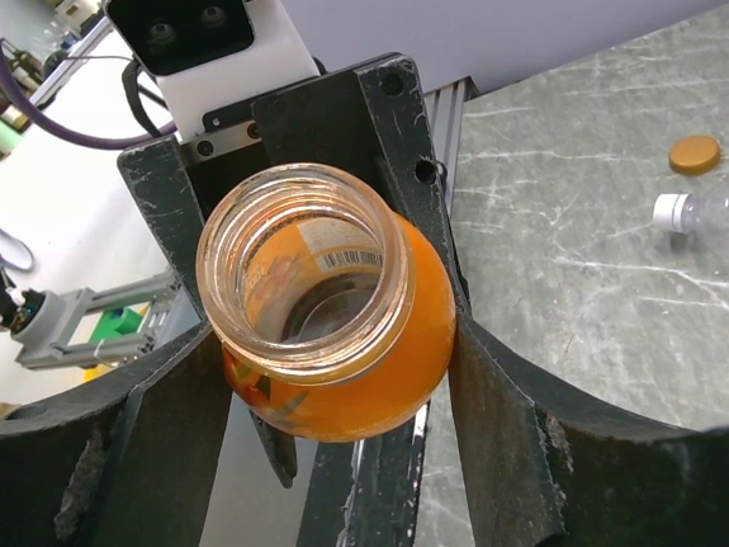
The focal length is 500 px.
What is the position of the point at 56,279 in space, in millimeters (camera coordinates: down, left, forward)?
(27, 1312, 2093)

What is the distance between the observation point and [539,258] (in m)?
0.496

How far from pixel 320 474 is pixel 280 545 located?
0.234 feet

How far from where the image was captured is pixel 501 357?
10.3 centimetres

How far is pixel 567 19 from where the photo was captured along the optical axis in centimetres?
62.4

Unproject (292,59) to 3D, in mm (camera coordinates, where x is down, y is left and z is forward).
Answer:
(-80, 27, 183)

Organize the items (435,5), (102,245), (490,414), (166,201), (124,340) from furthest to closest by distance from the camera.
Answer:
(102,245) → (124,340) → (435,5) → (166,201) → (490,414)

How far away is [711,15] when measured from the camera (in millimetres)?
549

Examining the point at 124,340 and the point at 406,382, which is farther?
the point at 124,340

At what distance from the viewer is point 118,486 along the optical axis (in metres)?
0.077

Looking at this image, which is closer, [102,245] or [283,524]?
[283,524]

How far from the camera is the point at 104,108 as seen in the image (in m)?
2.366

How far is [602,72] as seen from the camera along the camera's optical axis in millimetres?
592

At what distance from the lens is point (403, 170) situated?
17.4 centimetres

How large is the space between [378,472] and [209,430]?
14.61 inches

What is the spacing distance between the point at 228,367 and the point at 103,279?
241.8 centimetres

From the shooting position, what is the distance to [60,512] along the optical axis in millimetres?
64

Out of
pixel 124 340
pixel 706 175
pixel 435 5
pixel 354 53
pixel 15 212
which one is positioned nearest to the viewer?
pixel 706 175

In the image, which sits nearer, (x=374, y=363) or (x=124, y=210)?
(x=374, y=363)

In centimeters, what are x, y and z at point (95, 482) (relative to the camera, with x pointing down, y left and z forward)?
(3.0, 3.9, 7.1)

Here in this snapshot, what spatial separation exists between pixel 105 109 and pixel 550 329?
8.320 feet

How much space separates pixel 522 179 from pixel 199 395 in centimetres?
52.0
